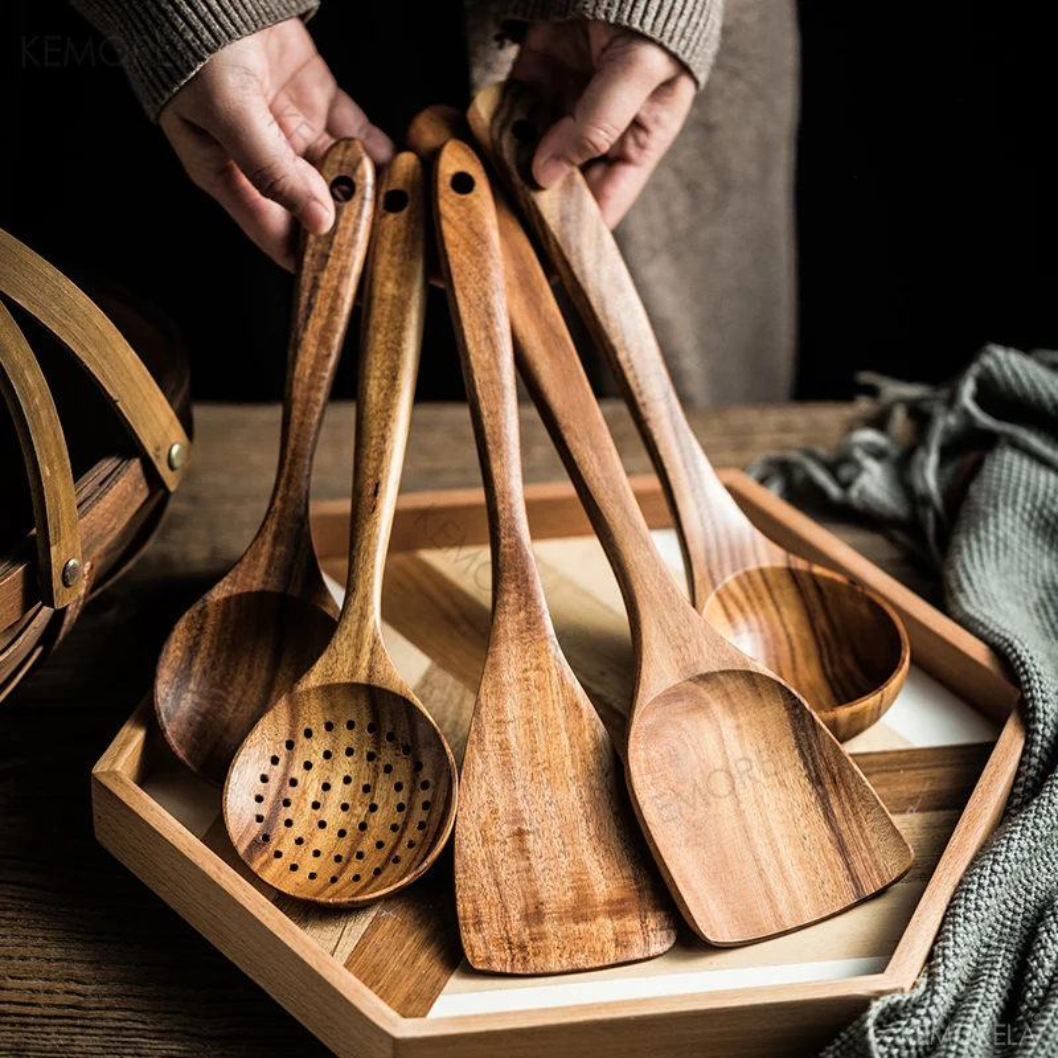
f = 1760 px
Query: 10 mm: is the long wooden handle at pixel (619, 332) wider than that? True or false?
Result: true
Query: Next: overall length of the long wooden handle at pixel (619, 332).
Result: Approximately 220 mm.
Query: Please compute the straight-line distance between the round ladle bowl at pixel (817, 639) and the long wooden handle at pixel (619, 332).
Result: Approximately 148 mm.
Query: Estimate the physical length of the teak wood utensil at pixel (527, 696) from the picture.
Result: 295 mm end to end.
